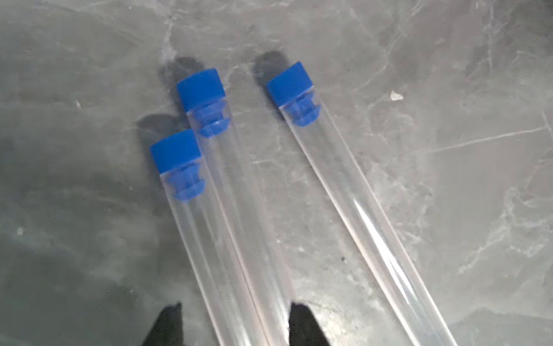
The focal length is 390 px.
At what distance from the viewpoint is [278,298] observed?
15.0cm

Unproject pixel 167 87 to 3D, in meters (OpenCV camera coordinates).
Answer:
(-0.040, -0.030, 0.136)

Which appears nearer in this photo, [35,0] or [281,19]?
[35,0]

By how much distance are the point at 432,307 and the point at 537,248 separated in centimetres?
5.9

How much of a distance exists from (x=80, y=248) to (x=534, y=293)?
187 millimetres

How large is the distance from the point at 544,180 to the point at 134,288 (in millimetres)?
182

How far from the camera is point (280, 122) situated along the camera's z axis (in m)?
0.150

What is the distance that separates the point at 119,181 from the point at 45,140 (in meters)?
0.027

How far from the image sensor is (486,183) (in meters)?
0.180

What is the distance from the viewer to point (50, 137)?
0.405 feet

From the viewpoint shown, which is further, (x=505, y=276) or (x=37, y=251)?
(x=505, y=276)

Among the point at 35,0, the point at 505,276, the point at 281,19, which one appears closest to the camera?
the point at 35,0

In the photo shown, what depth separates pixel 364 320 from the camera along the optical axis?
6.36 inches

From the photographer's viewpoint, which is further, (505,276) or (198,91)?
(505,276)

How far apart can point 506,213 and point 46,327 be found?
185mm

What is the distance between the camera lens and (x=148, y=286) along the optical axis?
0.443ft

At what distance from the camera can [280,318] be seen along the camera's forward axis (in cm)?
15.0

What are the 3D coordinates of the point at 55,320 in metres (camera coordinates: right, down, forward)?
(-0.071, 0.043, 0.126)

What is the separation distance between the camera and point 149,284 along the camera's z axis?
135mm

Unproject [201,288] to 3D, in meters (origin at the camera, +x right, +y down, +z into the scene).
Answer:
(-0.027, 0.037, 0.141)

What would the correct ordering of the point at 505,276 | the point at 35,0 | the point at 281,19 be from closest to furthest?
the point at 35,0 → the point at 281,19 → the point at 505,276

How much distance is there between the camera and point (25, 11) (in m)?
0.119

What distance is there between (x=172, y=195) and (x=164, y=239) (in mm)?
14
